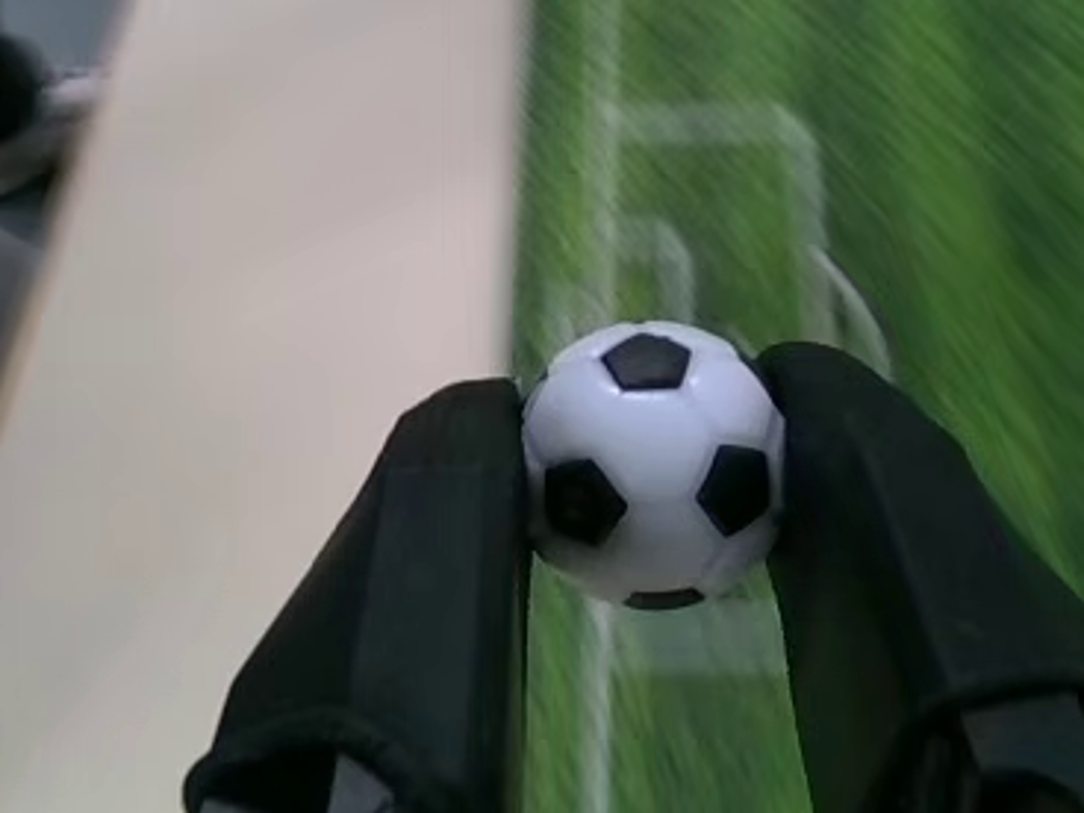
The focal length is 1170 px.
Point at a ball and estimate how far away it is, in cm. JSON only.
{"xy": [649, 419], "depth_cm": 8.5}
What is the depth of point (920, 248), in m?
0.169
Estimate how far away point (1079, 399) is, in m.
0.155
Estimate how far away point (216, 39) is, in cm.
19.8
